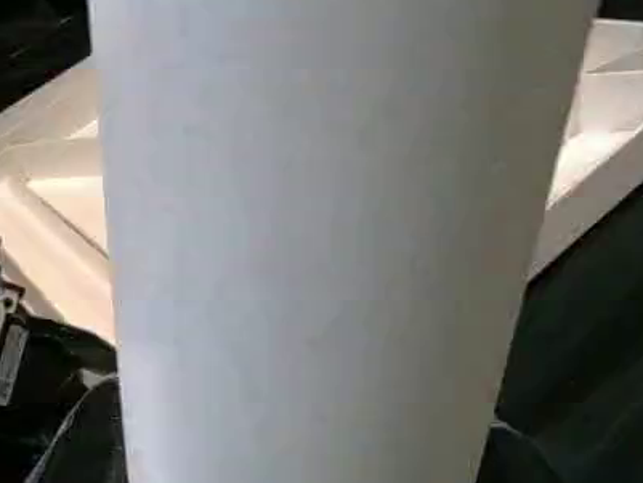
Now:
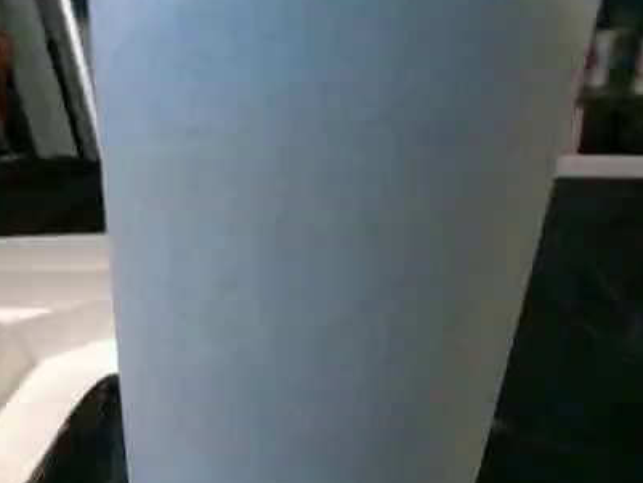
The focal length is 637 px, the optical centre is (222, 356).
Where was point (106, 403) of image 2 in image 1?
on the gripper
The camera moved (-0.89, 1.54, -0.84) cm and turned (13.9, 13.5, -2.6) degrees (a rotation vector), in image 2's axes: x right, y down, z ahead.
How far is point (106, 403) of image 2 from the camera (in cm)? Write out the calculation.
Match in image 1: it moves with the camera, so can't triangulate
Estimated depth ~ 7.8 cm
